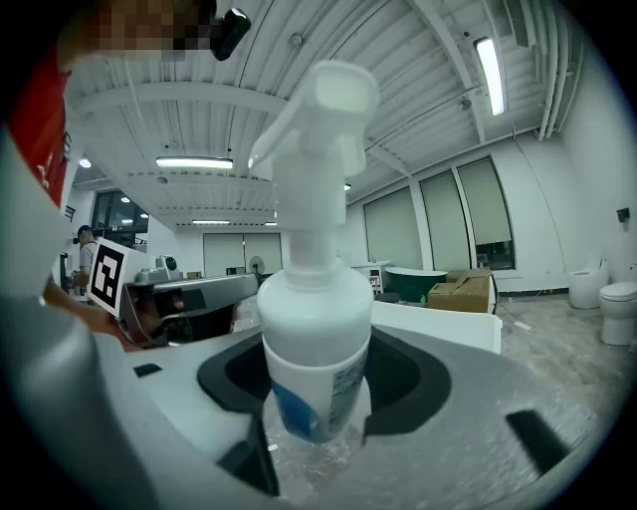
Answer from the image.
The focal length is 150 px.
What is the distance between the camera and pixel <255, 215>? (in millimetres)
4862 millimetres

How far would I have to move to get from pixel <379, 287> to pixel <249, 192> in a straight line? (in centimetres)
404.9 centimetres

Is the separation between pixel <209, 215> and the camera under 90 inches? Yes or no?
no

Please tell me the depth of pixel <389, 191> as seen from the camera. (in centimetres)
357.0 centimetres

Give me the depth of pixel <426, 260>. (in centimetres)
287.5 centimetres

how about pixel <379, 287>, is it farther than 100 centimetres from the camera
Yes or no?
yes

